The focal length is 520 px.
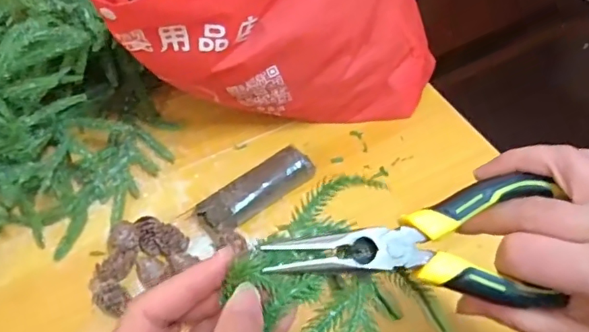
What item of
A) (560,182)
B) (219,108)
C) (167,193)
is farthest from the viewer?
(219,108)

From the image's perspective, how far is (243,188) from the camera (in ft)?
1.571

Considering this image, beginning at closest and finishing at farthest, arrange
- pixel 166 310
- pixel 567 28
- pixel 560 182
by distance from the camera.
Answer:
1. pixel 166 310
2. pixel 560 182
3. pixel 567 28

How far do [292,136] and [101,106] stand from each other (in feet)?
0.679

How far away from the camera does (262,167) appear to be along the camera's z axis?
19.46 inches

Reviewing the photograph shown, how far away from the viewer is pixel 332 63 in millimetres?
496

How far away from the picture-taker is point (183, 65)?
429 millimetres

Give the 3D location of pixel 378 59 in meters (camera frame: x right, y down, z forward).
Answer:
(0.085, -0.107, 0.520)

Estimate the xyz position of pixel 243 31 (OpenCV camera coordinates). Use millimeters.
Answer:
(-41, -108, 418)

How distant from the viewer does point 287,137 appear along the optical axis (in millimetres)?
541

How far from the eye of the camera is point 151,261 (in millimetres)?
451

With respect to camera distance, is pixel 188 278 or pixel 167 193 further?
pixel 167 193

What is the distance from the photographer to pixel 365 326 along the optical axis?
231mm

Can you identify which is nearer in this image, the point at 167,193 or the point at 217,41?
the point at 217,41

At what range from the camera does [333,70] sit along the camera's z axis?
1.646 ft

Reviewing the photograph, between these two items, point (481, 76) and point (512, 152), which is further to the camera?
point (481, 76)

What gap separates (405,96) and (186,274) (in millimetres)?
389

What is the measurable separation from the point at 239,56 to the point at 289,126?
0.427 feet

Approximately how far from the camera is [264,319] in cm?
21.5

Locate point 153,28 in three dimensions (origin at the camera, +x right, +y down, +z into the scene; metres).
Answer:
(-0.106, -0.104, 0.397)

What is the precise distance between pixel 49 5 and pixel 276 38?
21.6 cm

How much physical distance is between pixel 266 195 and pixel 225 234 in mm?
54

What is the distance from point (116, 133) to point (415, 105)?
31.9 centimetres
